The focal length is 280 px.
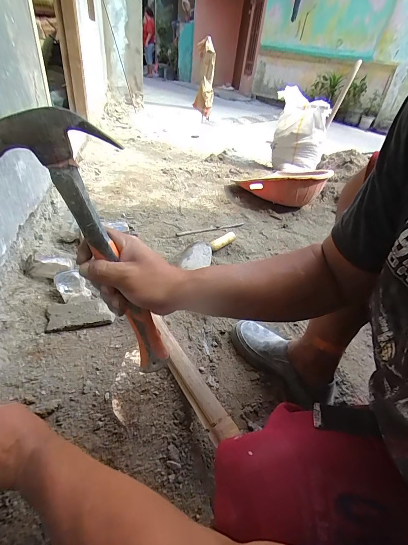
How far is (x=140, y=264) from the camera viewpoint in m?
0.31

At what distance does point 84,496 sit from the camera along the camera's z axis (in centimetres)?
25.5

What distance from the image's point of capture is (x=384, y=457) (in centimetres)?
23.9

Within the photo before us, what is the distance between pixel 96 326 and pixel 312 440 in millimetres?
501

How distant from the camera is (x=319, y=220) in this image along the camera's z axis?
50.76 inches

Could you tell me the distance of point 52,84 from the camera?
5.065 ft

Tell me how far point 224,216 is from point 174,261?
0.42 m

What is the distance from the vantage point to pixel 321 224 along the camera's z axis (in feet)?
4.19

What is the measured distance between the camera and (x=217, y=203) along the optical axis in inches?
50.28

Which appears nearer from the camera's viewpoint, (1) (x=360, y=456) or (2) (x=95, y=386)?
(1) (x=360, y=456)

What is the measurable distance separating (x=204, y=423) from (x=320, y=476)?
0.24 metres

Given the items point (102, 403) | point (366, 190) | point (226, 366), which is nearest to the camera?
point (366, 190)

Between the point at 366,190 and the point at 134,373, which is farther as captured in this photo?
the point at 134,373

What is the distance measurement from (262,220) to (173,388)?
875mm

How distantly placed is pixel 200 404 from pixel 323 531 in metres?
0.27

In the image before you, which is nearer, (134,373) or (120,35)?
(134,373)

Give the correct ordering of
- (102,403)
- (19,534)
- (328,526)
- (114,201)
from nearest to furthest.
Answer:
1. (328,526)
2. (19,534)
3. (102,403)
4. (114,201)

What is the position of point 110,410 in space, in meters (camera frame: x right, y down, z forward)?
(-0.159, 0.233, 0.481)

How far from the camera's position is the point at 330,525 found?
213 mm

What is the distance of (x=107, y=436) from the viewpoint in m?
0.45

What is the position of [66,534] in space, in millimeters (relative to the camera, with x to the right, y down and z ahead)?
(-114, 217, 235)

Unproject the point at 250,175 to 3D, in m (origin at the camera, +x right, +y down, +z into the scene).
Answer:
(0.253, -0.529, 1.550)

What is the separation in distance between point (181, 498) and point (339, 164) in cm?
182.9
